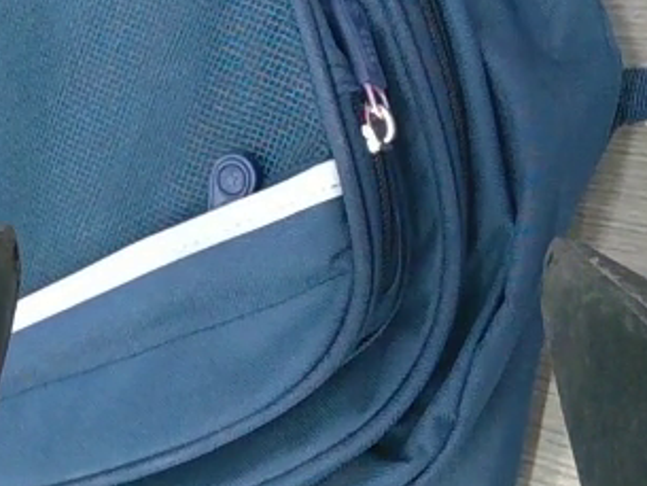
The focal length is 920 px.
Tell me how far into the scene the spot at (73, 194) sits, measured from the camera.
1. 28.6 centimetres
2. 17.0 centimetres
1
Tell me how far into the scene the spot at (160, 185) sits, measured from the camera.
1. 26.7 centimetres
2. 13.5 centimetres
1
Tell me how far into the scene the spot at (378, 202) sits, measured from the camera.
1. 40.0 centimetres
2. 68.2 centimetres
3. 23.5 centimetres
3
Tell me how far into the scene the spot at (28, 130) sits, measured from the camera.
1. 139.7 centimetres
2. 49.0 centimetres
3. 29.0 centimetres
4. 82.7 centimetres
3
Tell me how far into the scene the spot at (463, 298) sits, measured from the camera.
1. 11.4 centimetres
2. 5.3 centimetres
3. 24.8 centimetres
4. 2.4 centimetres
3
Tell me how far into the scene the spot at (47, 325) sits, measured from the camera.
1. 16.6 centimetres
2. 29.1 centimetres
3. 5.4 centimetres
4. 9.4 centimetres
2
